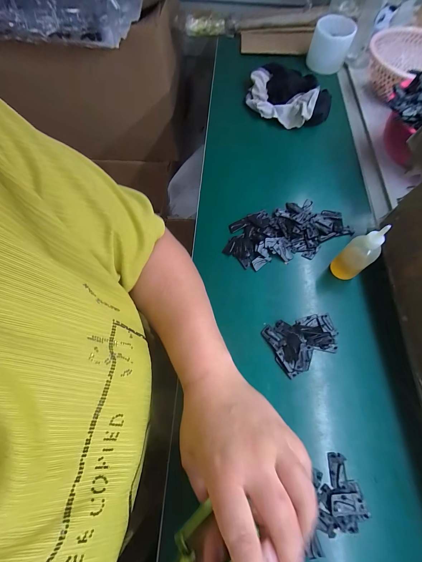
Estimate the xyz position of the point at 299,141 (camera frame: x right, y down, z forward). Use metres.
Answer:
(0.188, -0.297, 0.526)

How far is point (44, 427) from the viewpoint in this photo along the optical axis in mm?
162

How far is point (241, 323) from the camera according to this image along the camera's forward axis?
13.83 inches

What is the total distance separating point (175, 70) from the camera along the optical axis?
33.58 inches

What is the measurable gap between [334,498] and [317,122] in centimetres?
59.9

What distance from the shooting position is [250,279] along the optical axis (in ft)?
1.230

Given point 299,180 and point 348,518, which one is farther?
point 299,180

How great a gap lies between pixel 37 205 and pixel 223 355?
0.658ft

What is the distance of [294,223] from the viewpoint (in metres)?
0.398

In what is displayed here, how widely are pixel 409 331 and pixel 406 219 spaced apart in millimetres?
152

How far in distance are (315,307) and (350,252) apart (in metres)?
0.088

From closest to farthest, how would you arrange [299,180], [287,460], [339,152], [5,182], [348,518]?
[5,182] < [287,460] < [348,518] < [339,152] < [299,180]

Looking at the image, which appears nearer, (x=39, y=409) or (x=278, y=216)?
(x=39, y=409)

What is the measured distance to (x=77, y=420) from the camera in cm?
17.8

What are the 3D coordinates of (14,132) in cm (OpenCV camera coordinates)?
(-12.5, -9.4, 15.7)

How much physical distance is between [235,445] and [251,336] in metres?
0.167

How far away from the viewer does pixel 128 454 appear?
200 mm

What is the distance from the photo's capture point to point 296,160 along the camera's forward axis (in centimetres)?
56.4

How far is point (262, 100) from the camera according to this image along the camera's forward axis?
0.508 meters

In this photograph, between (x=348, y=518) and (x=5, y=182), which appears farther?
(x=348, y=518)

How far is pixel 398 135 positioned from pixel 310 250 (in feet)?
0.790

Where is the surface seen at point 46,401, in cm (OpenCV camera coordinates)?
(-11.0, 8.1, 16.6)

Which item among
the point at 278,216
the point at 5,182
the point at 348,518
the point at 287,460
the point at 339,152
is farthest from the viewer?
the point at 339,152
